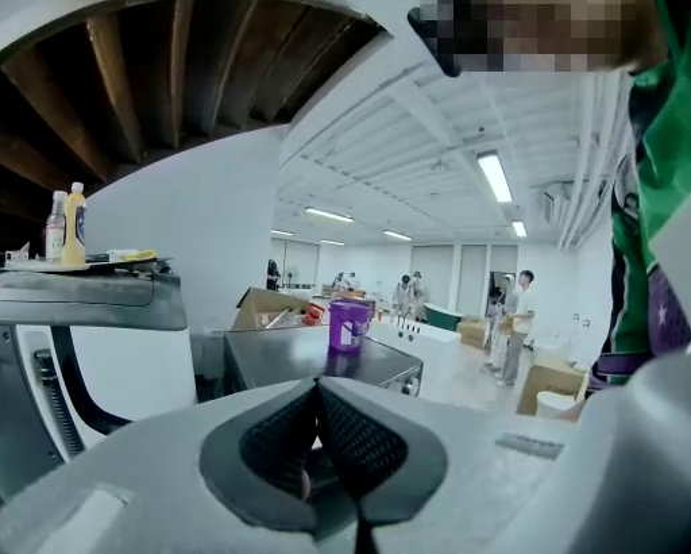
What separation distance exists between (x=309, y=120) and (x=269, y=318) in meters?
1.641

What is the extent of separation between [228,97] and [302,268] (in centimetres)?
480.8

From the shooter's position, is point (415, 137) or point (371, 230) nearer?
point (415, 137)

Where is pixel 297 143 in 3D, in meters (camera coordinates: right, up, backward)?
(-0.452, 1.345, -1.802)

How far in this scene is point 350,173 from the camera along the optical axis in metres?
2.898

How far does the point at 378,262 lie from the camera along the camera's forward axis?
5778 mm

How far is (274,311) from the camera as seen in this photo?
1460 millimetres

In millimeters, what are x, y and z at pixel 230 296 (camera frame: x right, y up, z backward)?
(-1009, -173, -1612)

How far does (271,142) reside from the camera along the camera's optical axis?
1.618m

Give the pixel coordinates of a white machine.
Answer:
(54, 342)

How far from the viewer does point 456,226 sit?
191.31 inches

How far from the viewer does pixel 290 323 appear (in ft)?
4.267

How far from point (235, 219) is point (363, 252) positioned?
4576 mm

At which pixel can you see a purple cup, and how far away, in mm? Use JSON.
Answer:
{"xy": [348, 326], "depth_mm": 727}

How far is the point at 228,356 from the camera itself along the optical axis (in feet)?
1.989

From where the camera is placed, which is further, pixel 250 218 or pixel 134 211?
pixel 250 218

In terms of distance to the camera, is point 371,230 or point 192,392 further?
point 371,230

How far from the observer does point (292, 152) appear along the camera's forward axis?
6.386ft

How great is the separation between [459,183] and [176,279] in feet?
11.276
